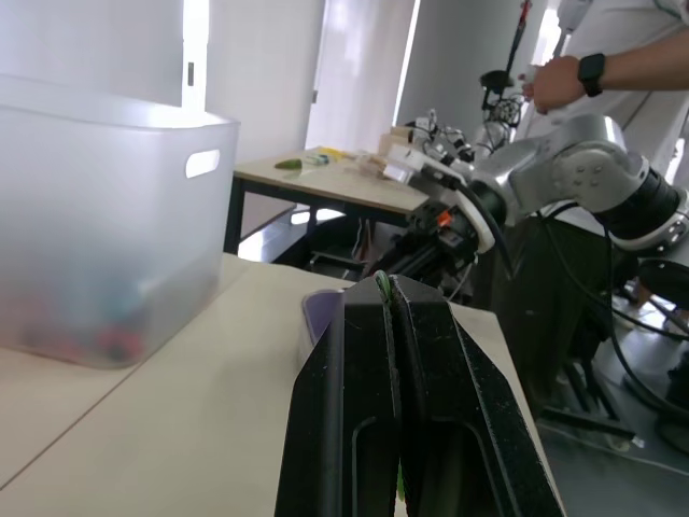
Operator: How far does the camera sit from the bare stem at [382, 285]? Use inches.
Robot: Its depth is about 3.4 in.
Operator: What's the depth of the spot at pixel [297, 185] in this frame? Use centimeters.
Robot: Estimated at 129.3 cm.
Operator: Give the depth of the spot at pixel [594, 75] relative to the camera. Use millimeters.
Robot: Close to 785 mm.
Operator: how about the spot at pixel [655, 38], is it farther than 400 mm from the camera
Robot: Yes.
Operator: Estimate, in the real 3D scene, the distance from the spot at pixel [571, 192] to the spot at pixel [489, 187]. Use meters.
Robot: I get 0.067 m.
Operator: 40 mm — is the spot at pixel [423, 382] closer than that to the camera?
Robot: No.
